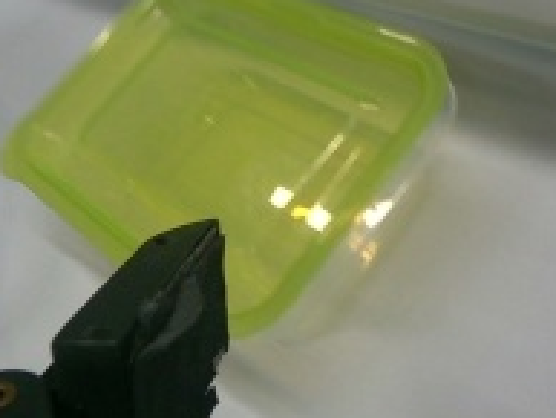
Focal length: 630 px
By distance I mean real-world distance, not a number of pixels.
Distance between pixel (286, 110) and pixel (511, 275) please
Tell me briefly. I'd say 0.119 metres.
Distance between pixel (145, 223) and pixel (260, 27) please
Tell me briefly. I'd say 0.093 metres.
Distance between pixel (491, 209) and pixel (154, 38) please
Tell me briefly. I'd say 0.153 metres.
Is pixel (511, 275) at a shallower depth than pixel (154, 38)? Yep.
What distance is pixel (494, 174) from the camera at? Tell me briefly. Close to 0.216 metres.
I'd like the distance from the camera to pixel (260, 27). Tell me briefly. 0.252 metres, roughly.
